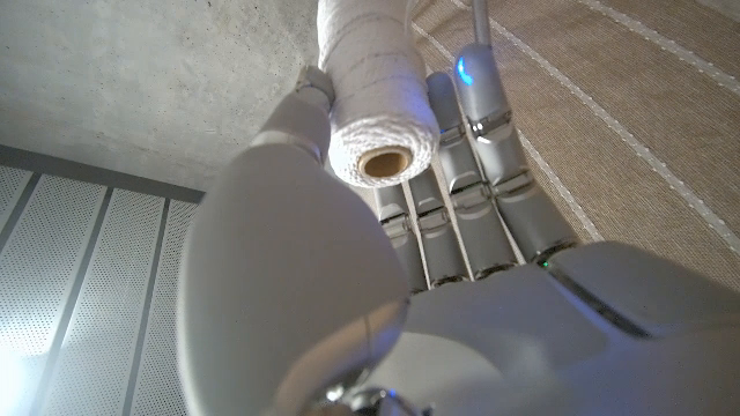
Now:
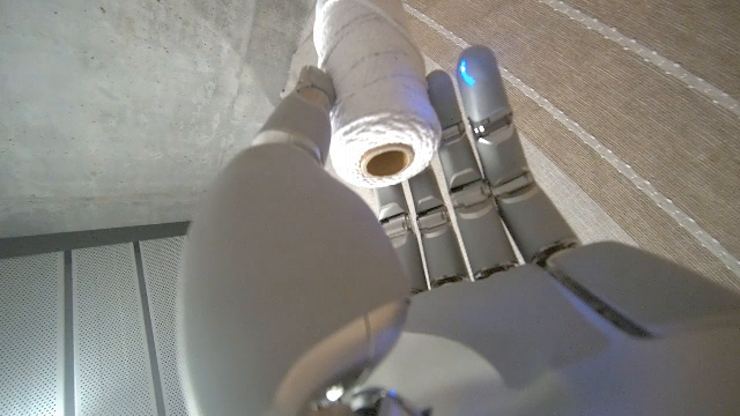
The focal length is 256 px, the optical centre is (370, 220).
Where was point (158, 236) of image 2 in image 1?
[188, 199]
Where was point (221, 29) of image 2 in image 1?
[299, 43]
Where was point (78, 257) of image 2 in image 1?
[117, 195]
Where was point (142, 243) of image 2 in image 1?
[173, 201]
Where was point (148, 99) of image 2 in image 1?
[220, 83]
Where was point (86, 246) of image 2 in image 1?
[126, 189]
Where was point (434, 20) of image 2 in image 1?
hidden
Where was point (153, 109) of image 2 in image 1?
[221, 92]
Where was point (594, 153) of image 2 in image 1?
hidden
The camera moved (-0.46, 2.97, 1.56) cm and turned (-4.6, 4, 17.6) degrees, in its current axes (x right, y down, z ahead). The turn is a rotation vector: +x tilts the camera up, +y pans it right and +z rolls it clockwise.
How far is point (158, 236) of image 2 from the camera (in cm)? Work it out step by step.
Same point in image 1: (188, 199)
Lens distortion: small
Corrected for the turn = (188, 199) rotated by (4.6, -4, -17.6) degrees = (159, 239)
Disparity in y = 239 - 236 = 3 px, too small to triangulate
Depth by eye ~ 110.4 cm
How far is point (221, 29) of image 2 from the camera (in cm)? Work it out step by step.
Same point in image 1: (299, 43)
Lens distortion: small, but non-square pixels can throw off triangulation
Depth by eye ~ 79.9 cm
